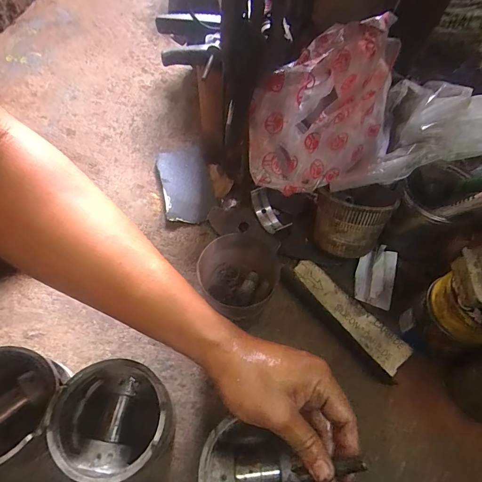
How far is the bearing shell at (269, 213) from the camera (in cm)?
46.2
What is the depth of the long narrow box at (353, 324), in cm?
41.8
